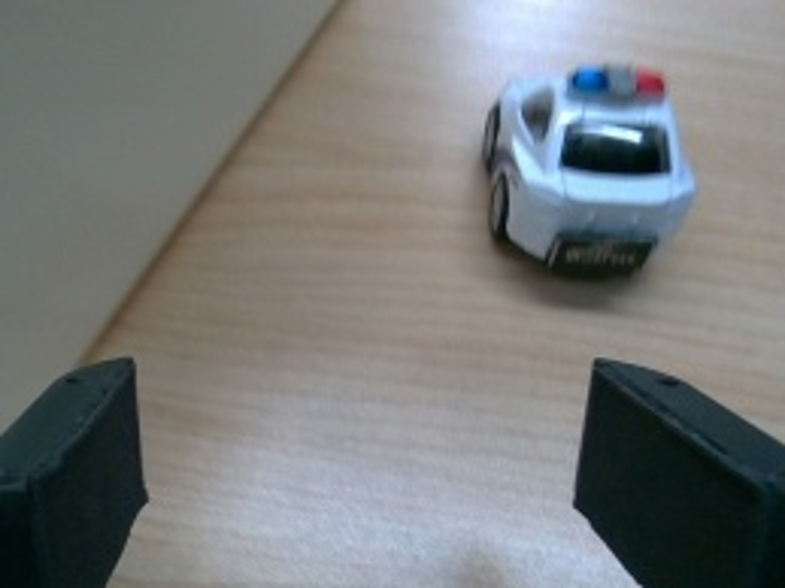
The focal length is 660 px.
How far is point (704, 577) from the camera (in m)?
0.073
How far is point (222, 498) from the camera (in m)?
0.138
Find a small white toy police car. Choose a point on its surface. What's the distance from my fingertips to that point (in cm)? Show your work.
Where the fingertips would meet: pixel (354, 401), depth ≈ 11.2 cm
Small white toy police car: pixel (583, 153), depth ≈ 14.6 cm
Ahead = object depth − fingertip depth = 14.6 − 11.2 = 3.4 cm
Right of the fingertips ≈ 5.4 cm
Down from the fingertips ≈ -5.3 cm
Total distance = √(ahead² + right² + down²) = √(3.4² + 5.4² + (-5.3)²) = 8.3 cm
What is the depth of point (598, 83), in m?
0.145
